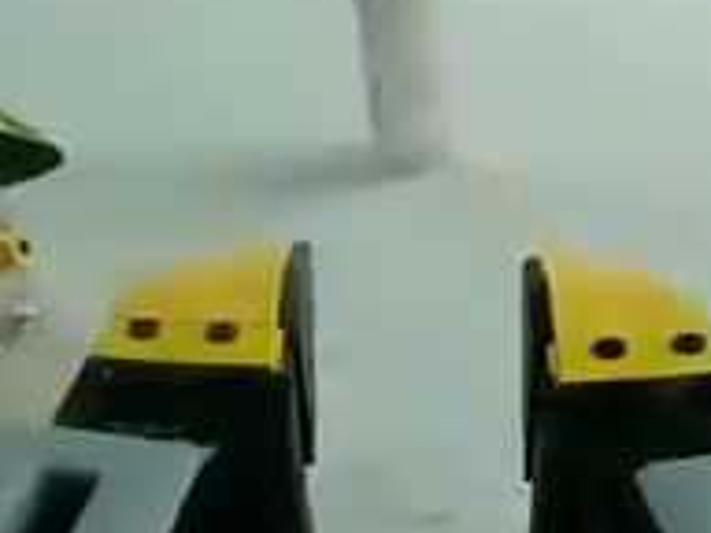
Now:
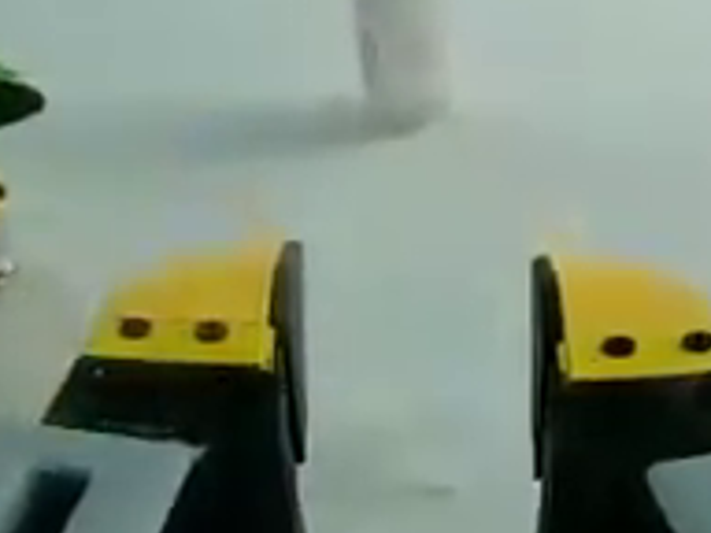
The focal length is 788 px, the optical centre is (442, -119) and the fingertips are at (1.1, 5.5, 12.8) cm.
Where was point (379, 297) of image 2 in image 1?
[385, 337]
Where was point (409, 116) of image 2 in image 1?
[414, 158]
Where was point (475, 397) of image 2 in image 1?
[471, 431]
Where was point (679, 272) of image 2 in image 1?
[670, 275]
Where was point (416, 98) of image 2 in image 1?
[421, 139]
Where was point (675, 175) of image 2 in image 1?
[674, 209]
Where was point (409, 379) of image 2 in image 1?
[410, 413]
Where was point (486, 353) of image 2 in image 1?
[482, 389]
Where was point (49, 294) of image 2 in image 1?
[73, 337]
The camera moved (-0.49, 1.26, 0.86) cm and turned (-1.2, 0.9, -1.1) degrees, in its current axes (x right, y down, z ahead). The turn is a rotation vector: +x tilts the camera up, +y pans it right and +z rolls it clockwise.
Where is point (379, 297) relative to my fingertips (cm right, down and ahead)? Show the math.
In image 1: (385, 337)
Lens distortion: too large to triangulate
Depth ≈ 18.6 cm
Right of the camera ≈ -1.7 cm
Down from the camera ≈ 11.0 cm
Offset = (right, down, depth) − fingertips = (-1.7, 11.0, 18.6) − (1.1, 5.5, 12.8) = (-2.8, 5.5, 5.8) cm
If I closed now, would that point be between the fingertips? no
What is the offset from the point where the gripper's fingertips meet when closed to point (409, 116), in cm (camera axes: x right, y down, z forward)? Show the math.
In image 1: (414, 158)
Lens distortion: too large to triangulate
Depth ≈ 27.5 cm
Right of the camera ≈ -1.2 cm
Down from the camera ≈ 8.5 cm
Offset = (right, down, depth) − fingertips = (-1.2, 8.5, 27.5) − (1.1, 5.5, 12.8) = (-2.3, 3.0, 14.7) cm
If I closed now, would that point be between the fingertips? no
